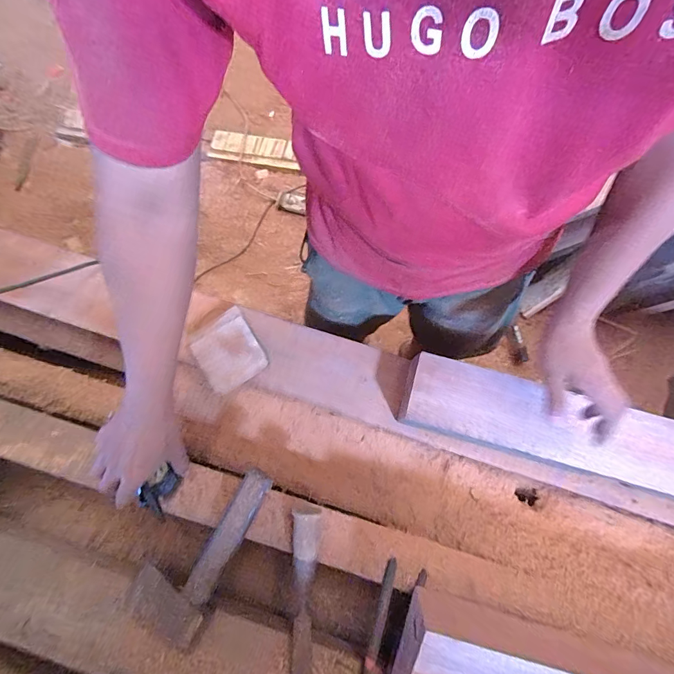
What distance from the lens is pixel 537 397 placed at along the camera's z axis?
0.567 m

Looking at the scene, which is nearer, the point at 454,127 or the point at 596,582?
the point at 454,127

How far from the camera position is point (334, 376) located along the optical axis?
0.673 metres

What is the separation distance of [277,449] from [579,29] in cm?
64.9

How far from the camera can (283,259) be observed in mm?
1550

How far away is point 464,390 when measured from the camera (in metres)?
0.586

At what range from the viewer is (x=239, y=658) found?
53.4cm

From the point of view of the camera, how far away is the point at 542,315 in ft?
4.552

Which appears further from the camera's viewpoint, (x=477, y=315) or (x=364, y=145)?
(x=477, y=315)

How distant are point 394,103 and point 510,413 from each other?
49.2 centimetres

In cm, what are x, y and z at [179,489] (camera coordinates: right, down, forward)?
(-23.2, 22.5, 56.7)

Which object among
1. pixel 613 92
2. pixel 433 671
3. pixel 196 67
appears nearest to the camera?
pixel 613 92

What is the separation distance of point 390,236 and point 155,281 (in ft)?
0.738

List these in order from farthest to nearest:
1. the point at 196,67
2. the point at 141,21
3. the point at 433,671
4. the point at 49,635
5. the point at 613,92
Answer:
the point at 49,635
the point at 433,671
the point at 196,67
the point at 141,21
the point at 613,92

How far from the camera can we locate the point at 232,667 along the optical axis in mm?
528

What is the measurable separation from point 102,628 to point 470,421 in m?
0.593

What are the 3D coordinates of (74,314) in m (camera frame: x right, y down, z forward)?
(-0.485, -0.041, 0.712)

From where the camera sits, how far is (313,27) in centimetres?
18.0

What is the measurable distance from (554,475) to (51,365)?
0.921 m

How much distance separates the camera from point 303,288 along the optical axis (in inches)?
59.63

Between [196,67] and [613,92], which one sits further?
[196,67]

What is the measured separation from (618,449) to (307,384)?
1.565 feet

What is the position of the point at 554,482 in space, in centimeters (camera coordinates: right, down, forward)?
(35.7, 23.9, 63.1)
